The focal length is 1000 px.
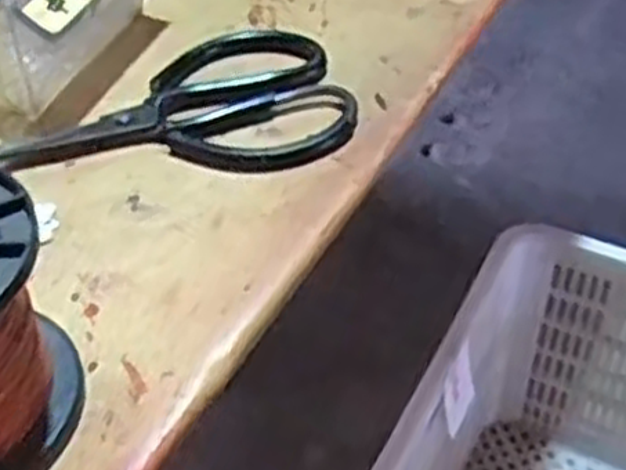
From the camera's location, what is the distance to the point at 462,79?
5.708 ft

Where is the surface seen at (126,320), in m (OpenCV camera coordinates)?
(-0.078, 0.035, 0.418)

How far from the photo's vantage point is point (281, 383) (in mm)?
1286

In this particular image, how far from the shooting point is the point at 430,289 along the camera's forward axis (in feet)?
4.794

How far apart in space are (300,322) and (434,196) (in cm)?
36.7

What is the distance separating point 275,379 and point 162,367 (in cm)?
89.9

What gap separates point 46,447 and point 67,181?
15.5cm

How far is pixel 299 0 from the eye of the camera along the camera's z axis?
1.959ft

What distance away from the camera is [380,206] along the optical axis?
1545mm

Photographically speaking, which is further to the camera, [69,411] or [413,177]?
[413,177]

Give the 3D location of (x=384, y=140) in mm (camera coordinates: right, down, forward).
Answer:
(36, -48, 503)

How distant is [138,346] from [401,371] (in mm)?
979

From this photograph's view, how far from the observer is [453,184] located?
1614 millimetres

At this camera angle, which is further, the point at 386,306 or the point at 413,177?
the point at 413,177

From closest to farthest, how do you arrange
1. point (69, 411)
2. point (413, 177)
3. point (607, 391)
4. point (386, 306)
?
1. point (69, 411)
2. point (607, 391)
3. point (386, 306)
4. point (413, 177)

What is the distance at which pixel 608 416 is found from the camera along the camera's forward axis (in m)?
1.194

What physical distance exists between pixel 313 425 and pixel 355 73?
0.802 m

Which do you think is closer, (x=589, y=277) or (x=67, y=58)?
(x=67, y=58)

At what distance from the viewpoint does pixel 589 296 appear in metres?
1.076

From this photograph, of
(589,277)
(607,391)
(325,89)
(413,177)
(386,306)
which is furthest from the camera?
(413,177)

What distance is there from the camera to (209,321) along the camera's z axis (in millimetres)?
414

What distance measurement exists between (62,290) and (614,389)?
875mm

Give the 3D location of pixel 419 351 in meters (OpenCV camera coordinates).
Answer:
(0.144, 0.158, 1.382)
